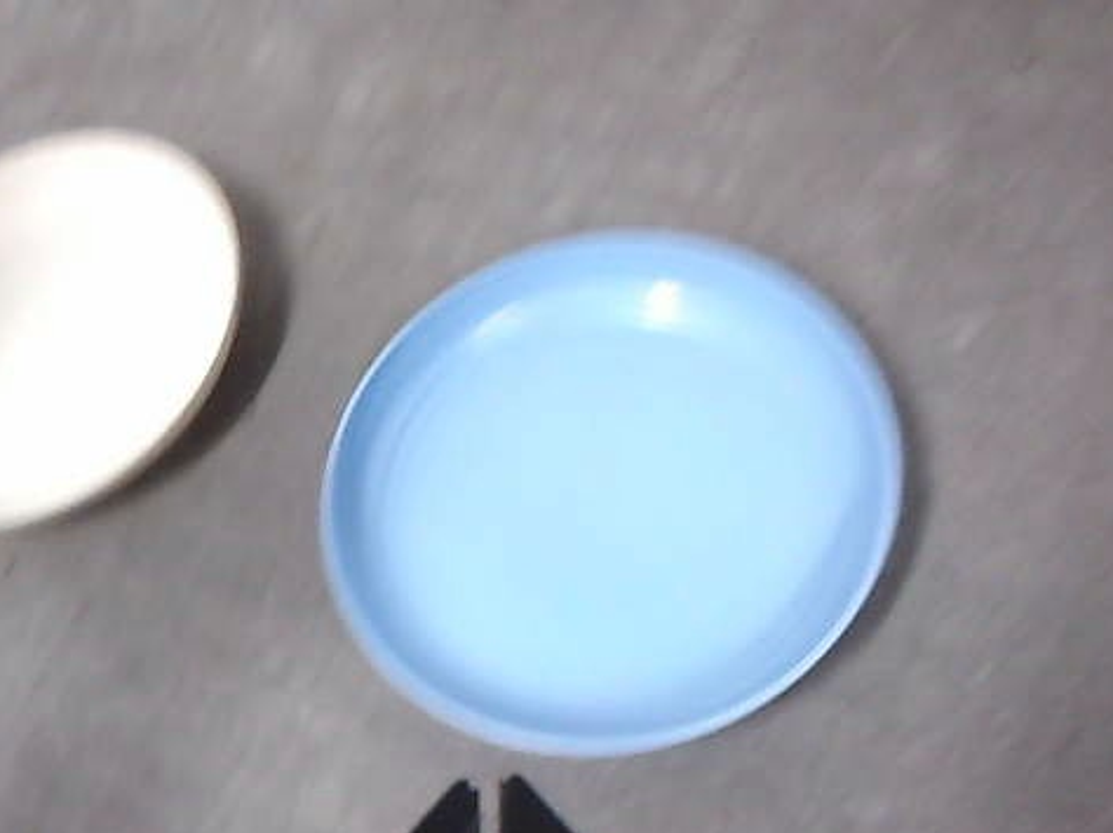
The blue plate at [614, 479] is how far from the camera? It's 38.9 cm away.
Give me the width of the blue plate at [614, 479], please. I'd put it at 20.1 cm.
